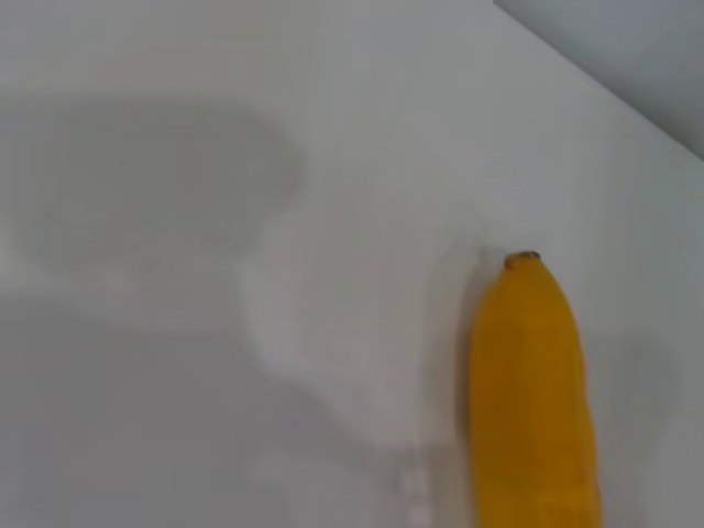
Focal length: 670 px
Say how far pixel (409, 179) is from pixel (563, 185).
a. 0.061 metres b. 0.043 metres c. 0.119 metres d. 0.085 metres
d
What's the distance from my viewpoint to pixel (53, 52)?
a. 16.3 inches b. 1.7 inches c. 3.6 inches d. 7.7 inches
d
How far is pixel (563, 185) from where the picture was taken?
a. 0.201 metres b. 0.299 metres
b
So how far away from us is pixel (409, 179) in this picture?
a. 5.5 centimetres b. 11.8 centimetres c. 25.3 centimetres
c
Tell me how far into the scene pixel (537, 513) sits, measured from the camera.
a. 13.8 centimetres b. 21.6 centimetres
b
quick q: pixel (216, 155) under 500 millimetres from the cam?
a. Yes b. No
a
